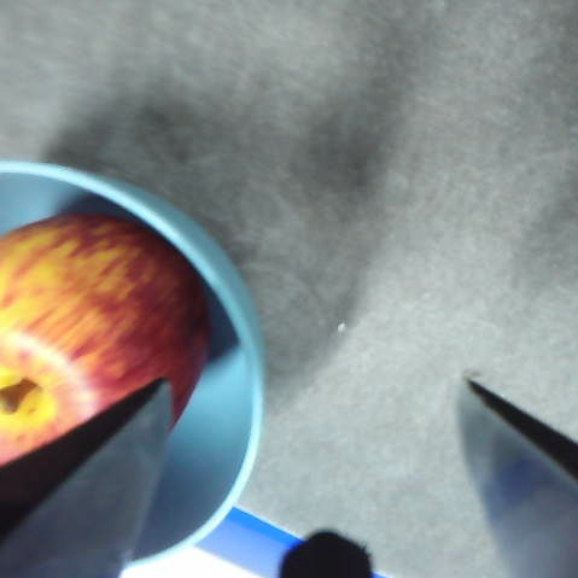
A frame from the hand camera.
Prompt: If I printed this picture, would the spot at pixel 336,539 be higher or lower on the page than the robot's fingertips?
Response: Lower.

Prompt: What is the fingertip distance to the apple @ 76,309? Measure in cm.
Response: Roughly 6.1cm.

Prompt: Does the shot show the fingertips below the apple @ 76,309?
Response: Yes.

